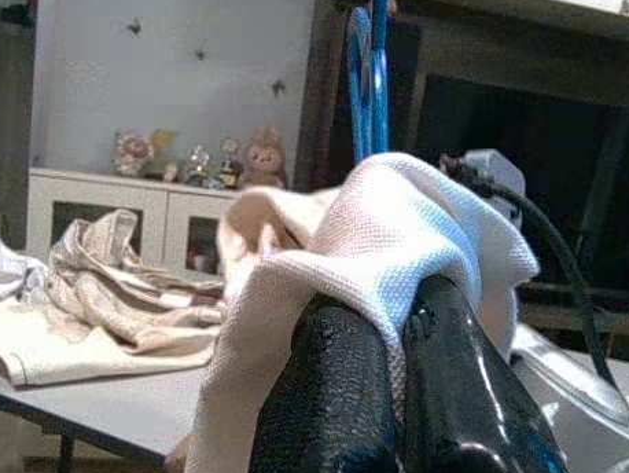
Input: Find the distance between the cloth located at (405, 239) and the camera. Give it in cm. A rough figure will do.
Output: 8 centimetres
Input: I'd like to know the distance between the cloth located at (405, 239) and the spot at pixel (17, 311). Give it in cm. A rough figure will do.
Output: 76 centimetres
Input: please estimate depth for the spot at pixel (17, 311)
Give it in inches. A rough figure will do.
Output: 29 inches
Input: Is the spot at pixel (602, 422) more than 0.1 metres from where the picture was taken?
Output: yes
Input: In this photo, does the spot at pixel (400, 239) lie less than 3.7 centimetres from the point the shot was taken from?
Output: no
